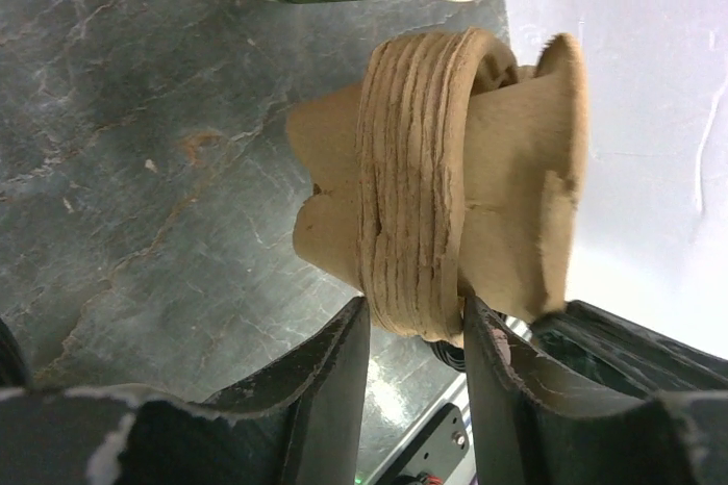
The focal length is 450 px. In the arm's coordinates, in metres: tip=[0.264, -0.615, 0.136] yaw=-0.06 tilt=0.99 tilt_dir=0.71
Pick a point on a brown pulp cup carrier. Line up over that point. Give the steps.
Brown pulp cup carrier: at (440, 150)
Spot straight below the gripper: (414, 307)
Gap right in the picture ≈ -0.005 m (measured parallel to the ground, though from here the point appears right of the landing spot)
Gap up in the picture ≈ 0.051 m
Picture right, in the arm's axes = (cos(yaw), sin(yaw)) = (cos(-0.06), sin(-0.06)) = (0.998, -0.060)
Picture up, in the arm's axes = (-sin(yaw), cos(yaw)) = (0.060, 0.998)
Move = gap right · picture right + gap up · picture up = -0.005 · (0.998, -0.060) + 0.051 · (0.060, 0.998) = (-0.002, 0.051) m
Target = tip + move = (0.264, -0.615) + (-0.002, 0.051) = (0.262, -0.564) m
Length of the move = √((-0.002)² + 0.051²) = 0.051 m
Lined up before moving (within 0.02 m)? 0.051 ≥ 0.02, so no
